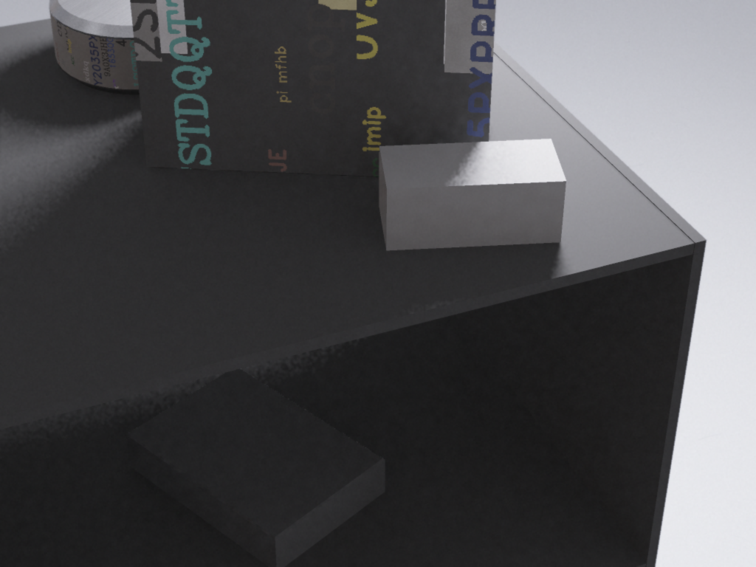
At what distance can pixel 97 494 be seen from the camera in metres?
0.73

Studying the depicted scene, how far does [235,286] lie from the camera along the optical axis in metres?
0.57

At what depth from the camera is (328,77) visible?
606mm

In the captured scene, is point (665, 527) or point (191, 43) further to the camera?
point (665, 527)

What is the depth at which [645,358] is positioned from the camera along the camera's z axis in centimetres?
65.2

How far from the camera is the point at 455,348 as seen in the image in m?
0.83

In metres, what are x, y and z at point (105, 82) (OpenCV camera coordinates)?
(-0.124, -0.092, 0.685)

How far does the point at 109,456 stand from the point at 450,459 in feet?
0.56

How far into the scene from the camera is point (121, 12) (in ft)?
2.23

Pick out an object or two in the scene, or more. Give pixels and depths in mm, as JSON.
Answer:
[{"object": "block", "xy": [471, 194], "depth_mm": 576}]

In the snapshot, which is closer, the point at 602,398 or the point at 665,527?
the point at 602,398

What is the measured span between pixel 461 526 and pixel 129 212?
0.23 meters

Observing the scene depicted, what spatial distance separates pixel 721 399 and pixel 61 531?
0.80 metres

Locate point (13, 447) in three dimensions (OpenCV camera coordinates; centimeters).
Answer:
(-18.5, 8.3, 76.2)

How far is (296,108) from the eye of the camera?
0.61m

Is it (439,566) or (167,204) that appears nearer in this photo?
(167,204)

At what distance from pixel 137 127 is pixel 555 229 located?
0.20m

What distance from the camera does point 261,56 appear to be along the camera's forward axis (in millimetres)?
603
